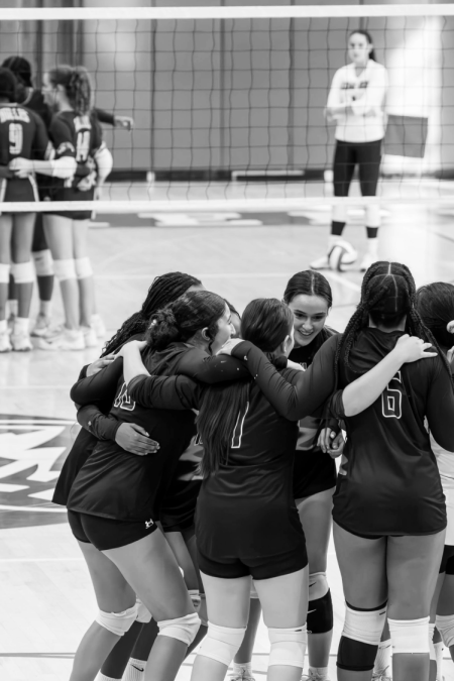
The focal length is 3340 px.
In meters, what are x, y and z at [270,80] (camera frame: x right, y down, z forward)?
(0.49, -2.90, 37.20)

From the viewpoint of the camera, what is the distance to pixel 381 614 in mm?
8992

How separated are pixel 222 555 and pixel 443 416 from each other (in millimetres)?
685

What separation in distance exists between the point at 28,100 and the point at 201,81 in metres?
16.9

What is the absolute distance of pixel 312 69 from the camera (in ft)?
122

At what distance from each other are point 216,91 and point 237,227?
4.67m

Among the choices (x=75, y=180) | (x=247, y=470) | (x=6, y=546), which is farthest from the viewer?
(x=75, y=180)

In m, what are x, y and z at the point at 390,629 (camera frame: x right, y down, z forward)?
(0.44, 0.77, 8.91)

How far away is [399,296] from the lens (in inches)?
347

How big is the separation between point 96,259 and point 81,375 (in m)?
18.8

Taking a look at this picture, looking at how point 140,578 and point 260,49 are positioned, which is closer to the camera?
point 140,578

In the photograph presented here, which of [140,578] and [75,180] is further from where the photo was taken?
[75,180]

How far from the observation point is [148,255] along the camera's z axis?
28.8 meters

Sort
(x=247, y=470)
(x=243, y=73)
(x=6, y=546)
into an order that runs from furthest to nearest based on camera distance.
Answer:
(x=243, y=73), (x=6, y=546), (x=247, y=470)

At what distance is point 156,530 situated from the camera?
917 cm

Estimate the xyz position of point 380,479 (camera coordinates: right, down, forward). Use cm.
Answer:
(40, 36, 874)

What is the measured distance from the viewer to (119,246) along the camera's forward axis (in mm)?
29963

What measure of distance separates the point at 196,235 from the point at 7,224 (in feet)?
34.1

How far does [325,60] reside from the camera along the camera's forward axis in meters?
37.2

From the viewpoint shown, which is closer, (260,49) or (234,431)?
(234,431)

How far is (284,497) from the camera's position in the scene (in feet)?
29.0

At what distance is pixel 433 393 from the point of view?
28.7 feet

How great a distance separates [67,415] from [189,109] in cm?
1929
